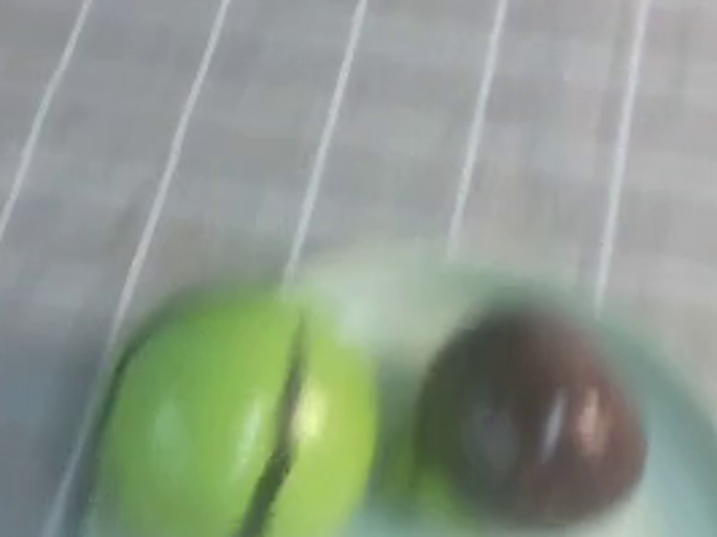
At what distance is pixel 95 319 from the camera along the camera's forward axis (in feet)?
1.716

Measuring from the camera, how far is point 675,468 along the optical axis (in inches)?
18.77

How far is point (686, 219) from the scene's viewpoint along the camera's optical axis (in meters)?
0.531

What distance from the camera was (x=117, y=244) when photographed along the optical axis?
1.773ft

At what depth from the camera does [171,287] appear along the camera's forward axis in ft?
1.716

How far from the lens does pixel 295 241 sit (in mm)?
530

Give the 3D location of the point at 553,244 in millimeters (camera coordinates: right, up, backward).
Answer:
(63, 8, -524)

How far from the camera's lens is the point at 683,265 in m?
0.518

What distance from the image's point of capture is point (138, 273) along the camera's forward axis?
53.0cm

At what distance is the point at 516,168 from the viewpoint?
0.545m

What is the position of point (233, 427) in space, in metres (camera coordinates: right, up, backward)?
(-0.033, -0.041, -0.421)
